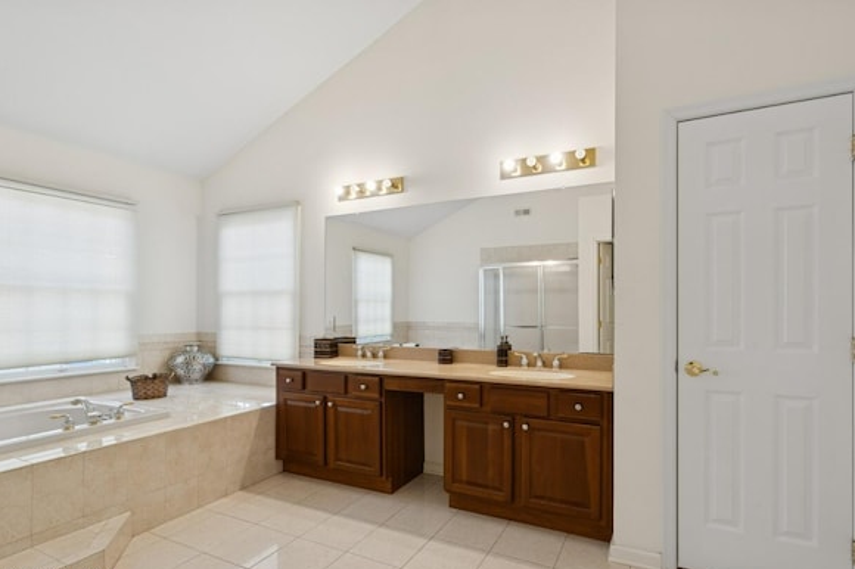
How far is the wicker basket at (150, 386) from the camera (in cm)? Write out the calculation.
Edge pixels: (125, 379), (169, 375)
Physical size ≈ 36.0 cm
Apparent size = √((169 - 125)² + (379 - 375)²) = 44 px
Focal length ≈ 450 px
Depth = focal length × physical size / apparent size = 450 × 36.0 / 44 = 368.2 cm
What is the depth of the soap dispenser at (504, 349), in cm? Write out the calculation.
Edge pixels: (503, 335), (503, 367)
Physical size ≈ 22.1 cm
Apparent size = 367 - 335 = 32 px
Depth = focal length × physical size / apparent size = 450 × 22.1 / 32 = 310.8 cm
